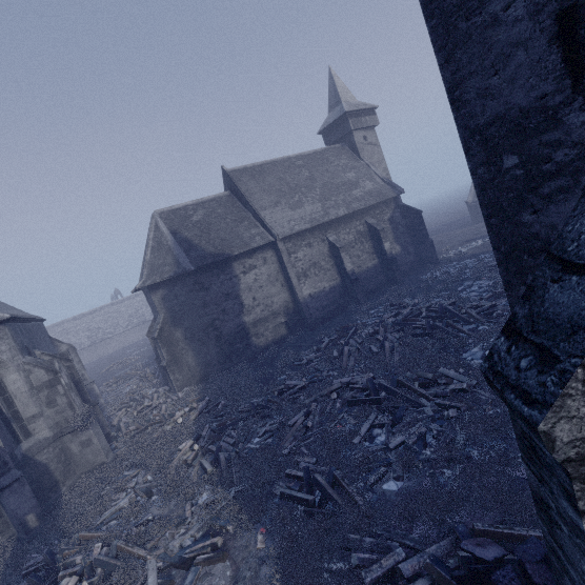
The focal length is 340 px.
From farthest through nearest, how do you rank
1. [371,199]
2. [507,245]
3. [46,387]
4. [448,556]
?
1. [371,199]
2. [46,387]
3. [448,556]
4. [507,245]

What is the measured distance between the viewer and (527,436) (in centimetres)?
198

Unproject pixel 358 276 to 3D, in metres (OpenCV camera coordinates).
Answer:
(5.20, -1.32, 26.58)

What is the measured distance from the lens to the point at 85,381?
23764 mm

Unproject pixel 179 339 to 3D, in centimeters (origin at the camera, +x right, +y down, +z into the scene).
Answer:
(-734, 301, 2189)

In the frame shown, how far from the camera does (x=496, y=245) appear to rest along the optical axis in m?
4.85

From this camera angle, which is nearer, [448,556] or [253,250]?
[448,556]

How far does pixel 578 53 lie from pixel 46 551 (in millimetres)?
15389

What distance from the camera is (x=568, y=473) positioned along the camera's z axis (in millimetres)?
1588

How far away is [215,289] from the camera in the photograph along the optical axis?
21483 millimetres

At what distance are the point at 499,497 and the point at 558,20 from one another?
24.5 feet

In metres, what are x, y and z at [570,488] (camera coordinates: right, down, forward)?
(1.33, 0.94, 1.62)

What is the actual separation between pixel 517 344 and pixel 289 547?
761 cm

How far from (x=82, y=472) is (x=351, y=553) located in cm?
1339

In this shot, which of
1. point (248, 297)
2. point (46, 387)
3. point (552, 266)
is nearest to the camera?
point (552, 266)

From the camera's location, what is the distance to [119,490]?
12315 mm

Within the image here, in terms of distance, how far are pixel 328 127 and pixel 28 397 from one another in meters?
30.5

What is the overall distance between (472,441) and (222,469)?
7.28 meters

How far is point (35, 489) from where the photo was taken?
12820 mm

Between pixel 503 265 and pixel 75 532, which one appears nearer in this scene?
pixel 503 265

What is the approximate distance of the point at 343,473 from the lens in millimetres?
8742

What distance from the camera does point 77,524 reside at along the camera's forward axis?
11.7 m

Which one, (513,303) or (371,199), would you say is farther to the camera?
(371,199)
